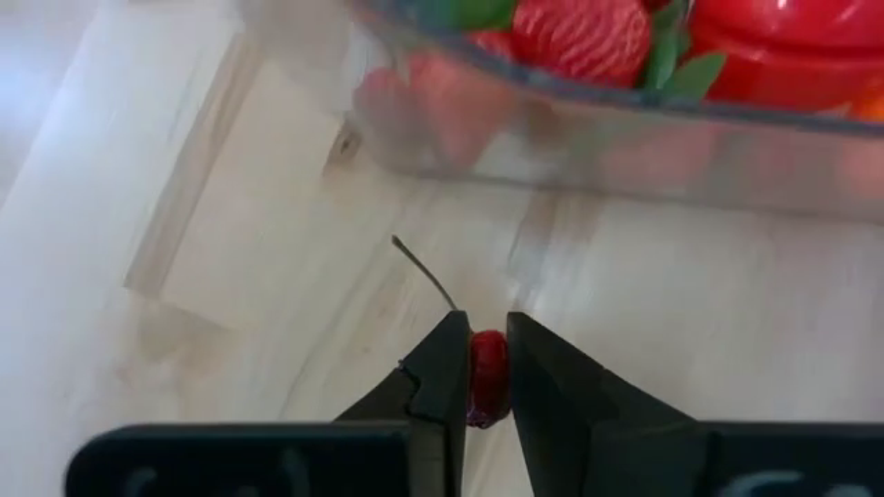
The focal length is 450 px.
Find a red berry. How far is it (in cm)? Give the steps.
Location: (582, 39)
Edges: (514, 43), (649, 43)
Size in the image = 649 - 514 = 135 px
Physical size: about 3.4 cm
Depth = focal length * physical size / size in the image = 450 * 3.4 / 135 = 11.3 cm
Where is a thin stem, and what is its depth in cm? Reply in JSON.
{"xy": [397, 242], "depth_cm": 14.0}
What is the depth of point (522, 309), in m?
0.140
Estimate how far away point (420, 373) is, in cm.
7.2
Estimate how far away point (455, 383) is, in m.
0.069
